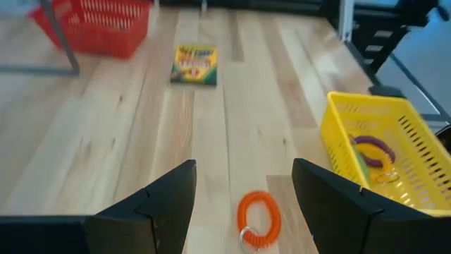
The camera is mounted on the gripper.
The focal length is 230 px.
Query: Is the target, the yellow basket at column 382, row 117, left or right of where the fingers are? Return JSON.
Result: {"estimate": "right"}
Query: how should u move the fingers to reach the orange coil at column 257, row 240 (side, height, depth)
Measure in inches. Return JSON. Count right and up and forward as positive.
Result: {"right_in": 0.7, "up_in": -4.7, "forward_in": 2.9}
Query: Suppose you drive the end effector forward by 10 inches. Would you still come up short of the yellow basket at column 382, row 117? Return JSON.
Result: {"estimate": false}
